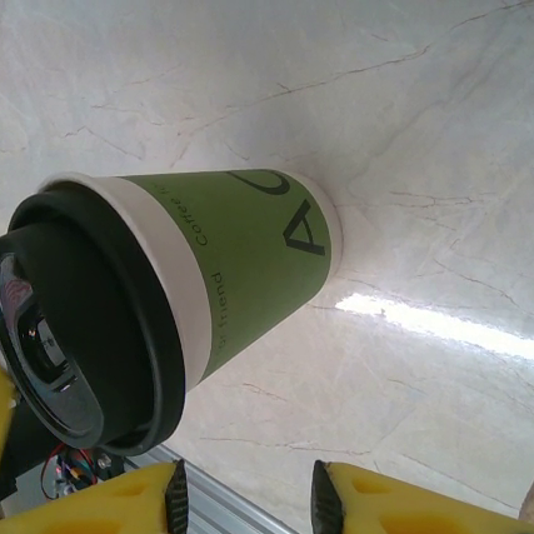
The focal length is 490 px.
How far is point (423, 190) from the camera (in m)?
0.19
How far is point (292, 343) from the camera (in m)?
0.26
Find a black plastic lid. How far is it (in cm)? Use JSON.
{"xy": [78, 303], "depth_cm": 12.7}
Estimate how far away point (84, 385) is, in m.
0.13
